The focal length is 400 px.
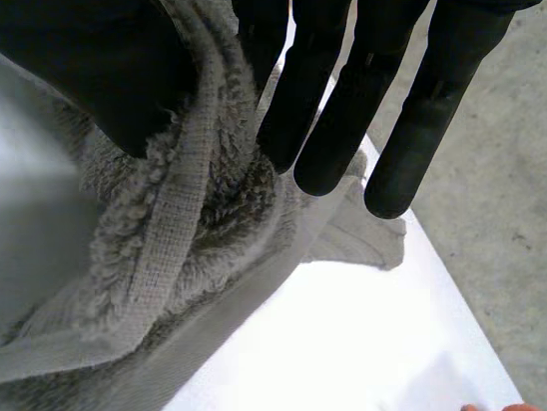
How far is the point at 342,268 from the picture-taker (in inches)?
12.43

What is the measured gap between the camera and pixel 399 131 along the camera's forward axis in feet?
0.393

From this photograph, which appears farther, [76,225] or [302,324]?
[302,324]

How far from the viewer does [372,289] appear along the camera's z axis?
1.112ft

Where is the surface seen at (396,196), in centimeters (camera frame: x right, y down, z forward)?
(3.8, -0.3, 12.1)

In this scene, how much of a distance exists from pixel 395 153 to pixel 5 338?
5.13 inches

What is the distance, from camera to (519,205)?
0.541 meters

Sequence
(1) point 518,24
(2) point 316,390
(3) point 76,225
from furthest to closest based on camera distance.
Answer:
(1) point 518,24 → (2) point 316,390 → (3) point 76,225

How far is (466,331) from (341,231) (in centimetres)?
29.8

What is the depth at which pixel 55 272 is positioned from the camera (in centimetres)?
13.7

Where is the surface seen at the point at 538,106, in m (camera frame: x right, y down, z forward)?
(0.347, -0.130, 0.516)

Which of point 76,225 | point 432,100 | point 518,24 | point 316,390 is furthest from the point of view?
point 518,24

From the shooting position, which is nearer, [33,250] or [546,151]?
[33,250]

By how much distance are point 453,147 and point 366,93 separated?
1.657 ft

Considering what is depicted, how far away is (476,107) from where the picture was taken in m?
0.552

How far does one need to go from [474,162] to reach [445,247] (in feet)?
0.431

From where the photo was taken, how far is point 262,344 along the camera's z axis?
0.200m

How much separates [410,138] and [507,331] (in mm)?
574

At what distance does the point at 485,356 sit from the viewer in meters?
0.522

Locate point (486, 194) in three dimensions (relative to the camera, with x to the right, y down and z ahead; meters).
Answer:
(0.302, -0.016, 0.559)

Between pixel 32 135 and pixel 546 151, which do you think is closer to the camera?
pixel 32 135

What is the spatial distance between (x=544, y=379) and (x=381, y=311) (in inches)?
15.54

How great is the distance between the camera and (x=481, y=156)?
1.825 ft
